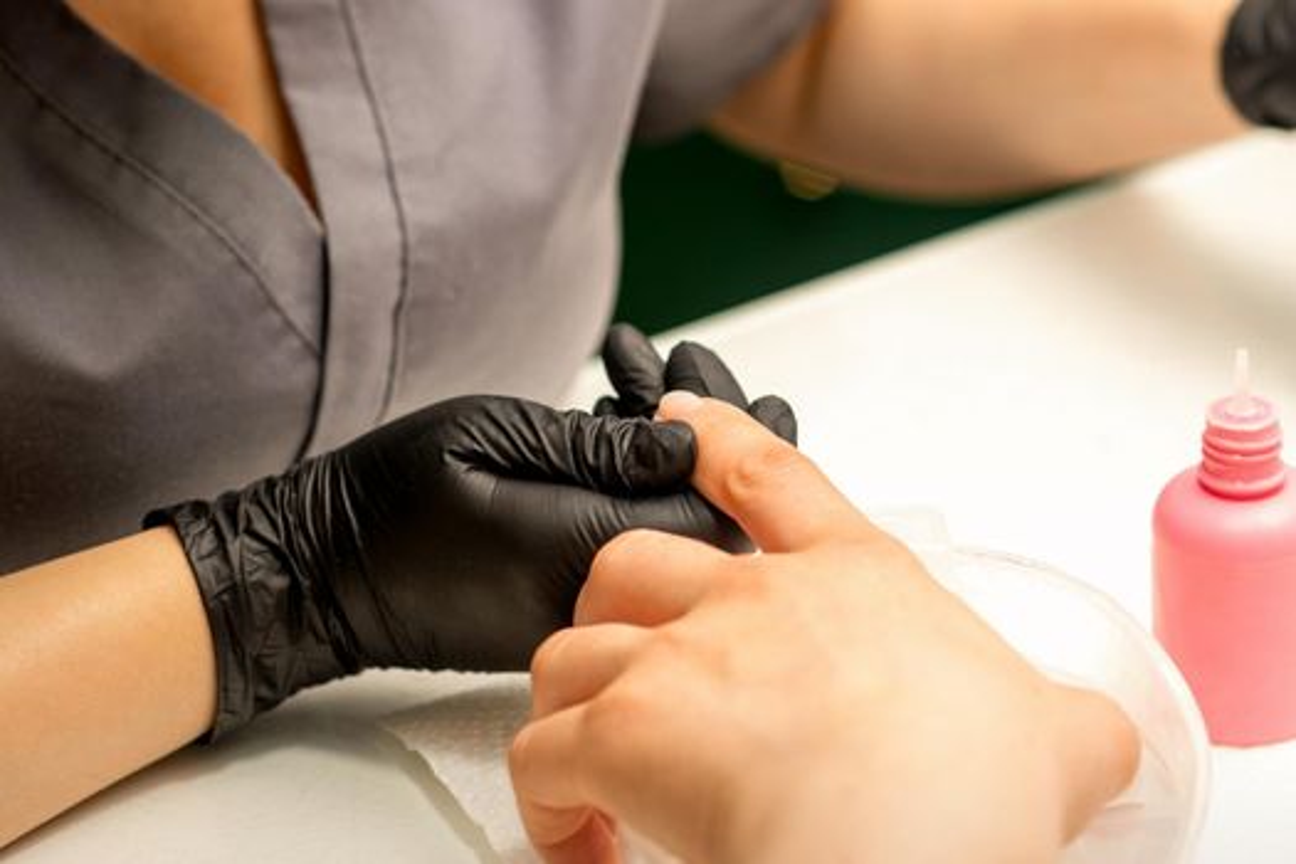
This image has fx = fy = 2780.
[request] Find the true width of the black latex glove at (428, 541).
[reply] Roughly 8.1 cm.
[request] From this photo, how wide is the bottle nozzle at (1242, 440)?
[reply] Roughly 2.3 cm.
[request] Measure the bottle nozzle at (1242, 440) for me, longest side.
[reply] Roughly 4.4 cm.
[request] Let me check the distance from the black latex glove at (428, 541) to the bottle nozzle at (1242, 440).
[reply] Roughly 25.5 cm.
